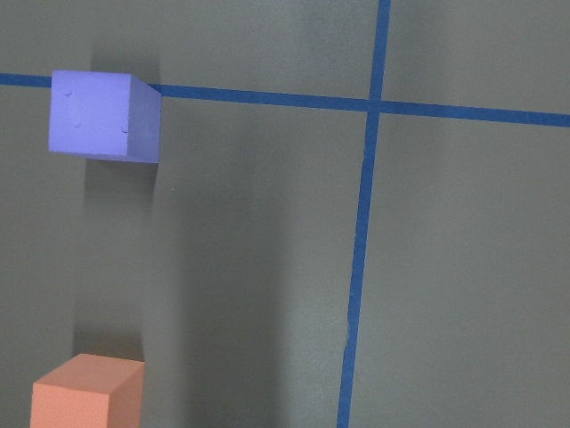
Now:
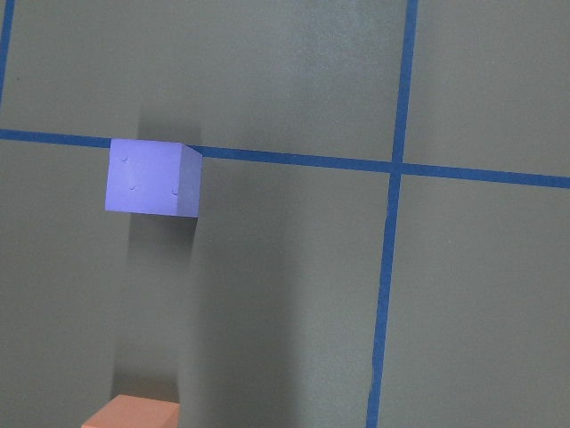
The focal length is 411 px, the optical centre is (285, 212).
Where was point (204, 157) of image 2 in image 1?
[163, 96]
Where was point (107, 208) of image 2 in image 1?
[50, 148]
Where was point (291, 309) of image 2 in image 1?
[260, 261]
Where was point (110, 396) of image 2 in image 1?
[71, 356]
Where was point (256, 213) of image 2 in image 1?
[221, 158]
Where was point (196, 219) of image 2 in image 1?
[156, 166]
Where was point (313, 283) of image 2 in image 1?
[283, 232]
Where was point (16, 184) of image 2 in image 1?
out of view
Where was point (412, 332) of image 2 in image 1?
[390, 283]
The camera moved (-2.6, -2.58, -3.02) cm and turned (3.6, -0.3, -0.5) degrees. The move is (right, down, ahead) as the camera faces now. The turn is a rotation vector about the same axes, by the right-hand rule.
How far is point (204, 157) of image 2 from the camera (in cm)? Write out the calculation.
In image 1: (163, 96)
Lens distortion: small
With the camera's turn undone = (163, 96) rotated by (-3.6, 0.3, 0.5) degrees = (168, 123)
Parallax in x = 168 - 204 = -36 px
Pixels from centre = 168 - 285 = -117 px
Depth = (focal length * move right - pixels from centre * move ahead) / parallax = (411 * (-2.6) - (-117) * (-3.02)) / (-36) = (-1068.6 - 353.34) / (-36) = -1421.94 / (-36) = 39.5 cm
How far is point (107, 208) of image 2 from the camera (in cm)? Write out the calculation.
In image 1: (50, 148)
Lens distortion: small
With the camera's turn undone = (50, 148) rotated by (-3.6, 0.3, 0.5) degrees = (55, 172)
Parallax in x = 55 - 107 = -52 px
Pixels from centre = 55 - 285 = -230 px
Depth = (focal length * move right - pixels from centre * move ahead) / parallax = (411 * (-2.6) - (-230) * (-3.02)) / (-52) = (-1068.6 - 694.6) / (-52) = -1763.2 / (-52) = 33.9 cm
